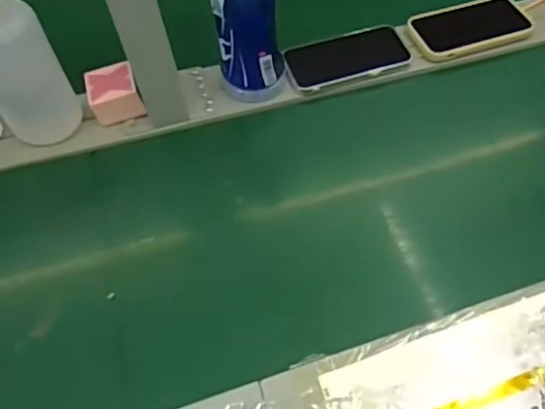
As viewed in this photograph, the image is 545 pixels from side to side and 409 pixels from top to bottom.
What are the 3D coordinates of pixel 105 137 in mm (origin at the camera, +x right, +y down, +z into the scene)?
(-176, -72, 651)

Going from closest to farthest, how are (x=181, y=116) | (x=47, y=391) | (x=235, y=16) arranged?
(x=47, y=391) < (x=235, y=16) < (x=181, y=116)

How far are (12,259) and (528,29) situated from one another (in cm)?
65.2

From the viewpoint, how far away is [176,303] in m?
0.579

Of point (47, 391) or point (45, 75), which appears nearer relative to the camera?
point (47, 391)

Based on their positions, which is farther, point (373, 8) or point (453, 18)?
point (373, 8)

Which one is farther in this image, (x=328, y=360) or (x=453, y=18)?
(x=453, y=18)

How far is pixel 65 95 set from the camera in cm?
62.3

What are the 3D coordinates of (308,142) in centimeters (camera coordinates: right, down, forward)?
(4.6, -7.3, 66.9)

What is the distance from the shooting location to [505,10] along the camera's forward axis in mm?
696

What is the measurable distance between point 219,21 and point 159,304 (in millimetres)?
285

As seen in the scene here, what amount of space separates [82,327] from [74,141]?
0.220 metres

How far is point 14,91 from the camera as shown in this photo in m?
0.590

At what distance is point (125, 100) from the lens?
0.628 metres

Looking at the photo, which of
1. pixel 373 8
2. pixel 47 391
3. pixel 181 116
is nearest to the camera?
pixel 47 391

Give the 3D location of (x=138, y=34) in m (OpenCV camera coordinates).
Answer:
(-0.120, -0.158, 0.554)

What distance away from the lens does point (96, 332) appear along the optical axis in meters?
0.524

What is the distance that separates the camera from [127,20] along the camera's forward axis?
1.780ft

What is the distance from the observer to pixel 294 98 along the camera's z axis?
25.43 inches

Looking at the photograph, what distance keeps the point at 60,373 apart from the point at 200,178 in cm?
24.0

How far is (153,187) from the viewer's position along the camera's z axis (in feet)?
2.105

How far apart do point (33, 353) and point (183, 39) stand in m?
0.552

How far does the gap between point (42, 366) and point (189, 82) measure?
13.37 inches
